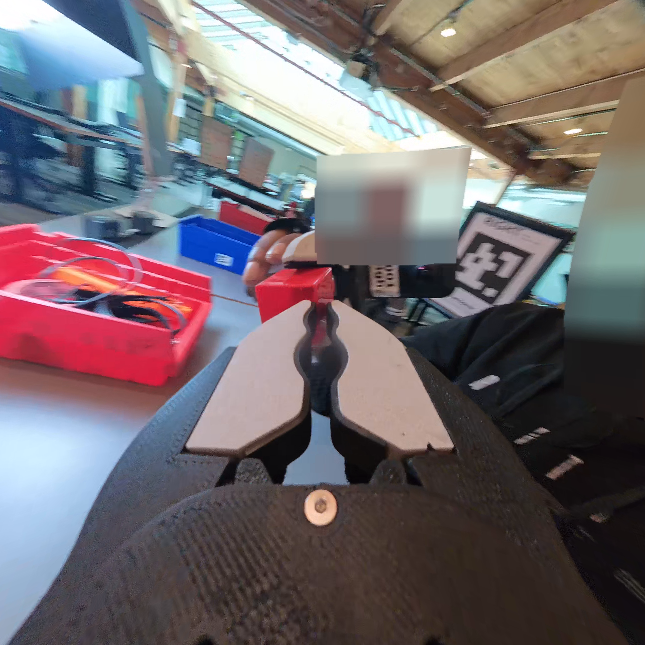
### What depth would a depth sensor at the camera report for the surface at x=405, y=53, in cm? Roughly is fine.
417

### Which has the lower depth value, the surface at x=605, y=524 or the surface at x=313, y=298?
surface at x=313, y=298

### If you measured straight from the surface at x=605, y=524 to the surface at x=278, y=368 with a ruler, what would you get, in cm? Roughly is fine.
34

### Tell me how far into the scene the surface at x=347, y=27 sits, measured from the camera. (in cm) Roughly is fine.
394

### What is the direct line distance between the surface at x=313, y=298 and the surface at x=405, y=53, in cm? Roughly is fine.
592

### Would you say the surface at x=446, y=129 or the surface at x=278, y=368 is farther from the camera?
surface at x=446, y=129

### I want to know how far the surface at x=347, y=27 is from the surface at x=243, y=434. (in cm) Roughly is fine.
581

